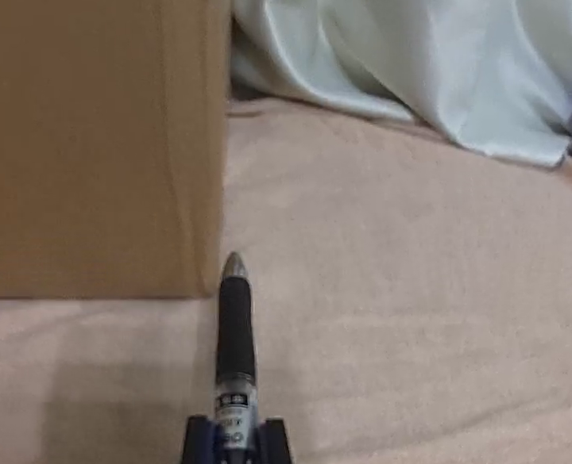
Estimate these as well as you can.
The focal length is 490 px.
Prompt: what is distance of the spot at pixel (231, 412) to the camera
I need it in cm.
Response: 11.5

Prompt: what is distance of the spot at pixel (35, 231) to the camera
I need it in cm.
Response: 17.7

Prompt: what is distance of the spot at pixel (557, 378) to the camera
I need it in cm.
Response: 18.7

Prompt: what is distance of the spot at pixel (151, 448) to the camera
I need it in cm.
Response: 14.7

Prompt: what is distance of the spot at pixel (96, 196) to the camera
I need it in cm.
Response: 17.1

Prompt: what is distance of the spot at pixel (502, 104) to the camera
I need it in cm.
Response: 42.7

